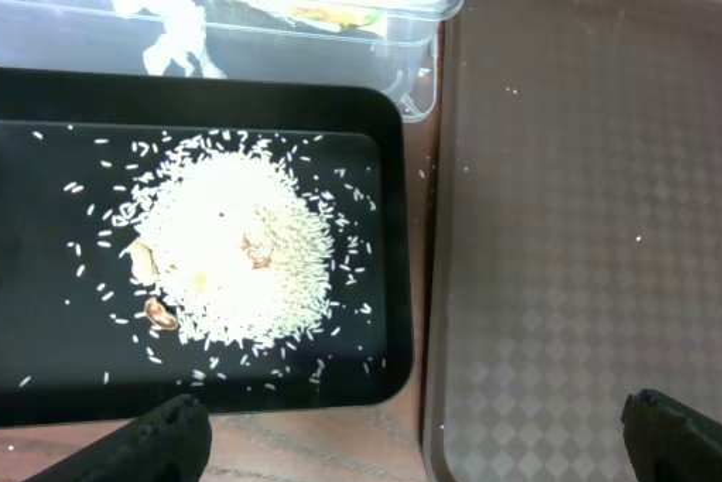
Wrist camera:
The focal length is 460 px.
**Determine whether the shallow black rectangular tray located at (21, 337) is within 20 inches of the end-effector fingertips.**
Yes.

